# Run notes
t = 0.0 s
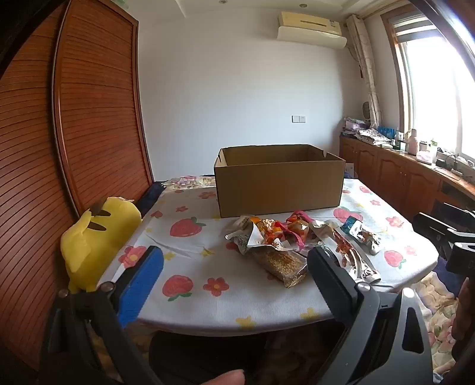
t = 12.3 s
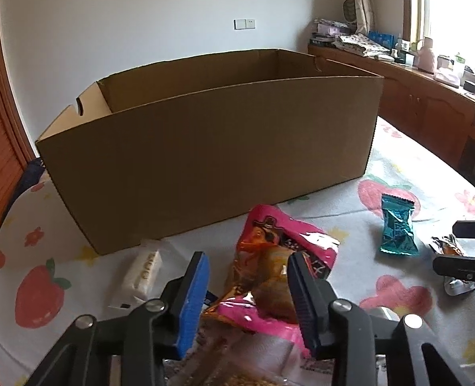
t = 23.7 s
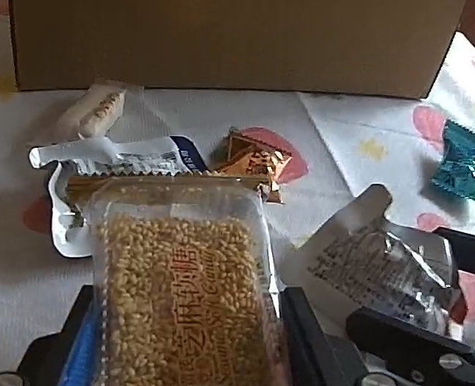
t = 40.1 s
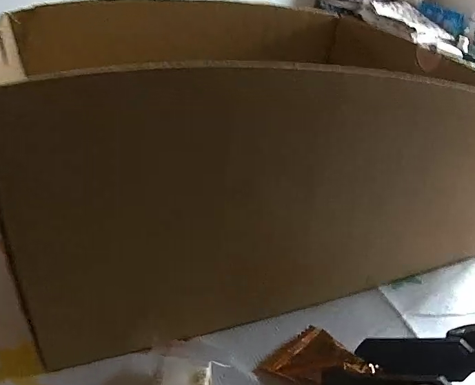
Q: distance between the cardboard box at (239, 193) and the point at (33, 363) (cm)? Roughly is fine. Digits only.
11
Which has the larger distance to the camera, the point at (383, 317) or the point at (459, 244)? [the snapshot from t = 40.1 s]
point at (459, 244)
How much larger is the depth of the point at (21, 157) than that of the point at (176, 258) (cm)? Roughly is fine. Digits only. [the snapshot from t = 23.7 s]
8
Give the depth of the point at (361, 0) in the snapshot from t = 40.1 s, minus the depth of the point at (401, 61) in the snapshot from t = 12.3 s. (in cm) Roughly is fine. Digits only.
60
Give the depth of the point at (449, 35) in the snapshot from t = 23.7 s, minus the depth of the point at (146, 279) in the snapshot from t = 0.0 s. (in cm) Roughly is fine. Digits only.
21
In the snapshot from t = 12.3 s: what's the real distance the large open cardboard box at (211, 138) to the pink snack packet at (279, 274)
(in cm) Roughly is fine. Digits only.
10
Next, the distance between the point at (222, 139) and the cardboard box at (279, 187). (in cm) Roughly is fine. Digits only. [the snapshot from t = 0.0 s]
175
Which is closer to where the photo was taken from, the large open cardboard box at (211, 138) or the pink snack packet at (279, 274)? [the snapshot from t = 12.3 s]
pink snack packet
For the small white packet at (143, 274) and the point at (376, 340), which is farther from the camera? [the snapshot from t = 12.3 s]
small white packet at (143, 274)
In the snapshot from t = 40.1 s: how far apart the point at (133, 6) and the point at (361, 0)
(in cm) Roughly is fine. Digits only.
178
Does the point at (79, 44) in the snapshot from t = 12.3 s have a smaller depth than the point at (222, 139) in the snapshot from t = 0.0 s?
yep
